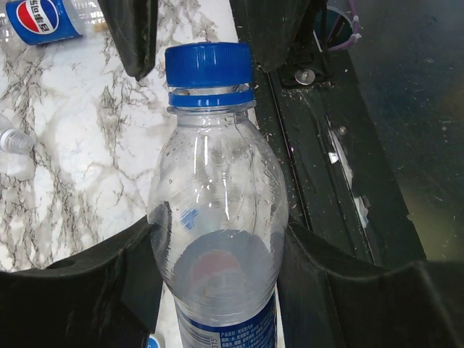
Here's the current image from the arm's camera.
Q: Is it wrong to say the Pepsi bottle near (30, 22) isn't to the left of the blue cap near (205, 64)?
A: yes
Q: Would the camera flash's light be weaker by the time it reached the Pepsi bottle near (30, 22) than at the blue cap near (205, 64)?
A: yes
Q: To tow the Pepsi bottle near (30, 22) farther from the blue cap near (205, 64), which way should the robot drag it, left or right?
A: left
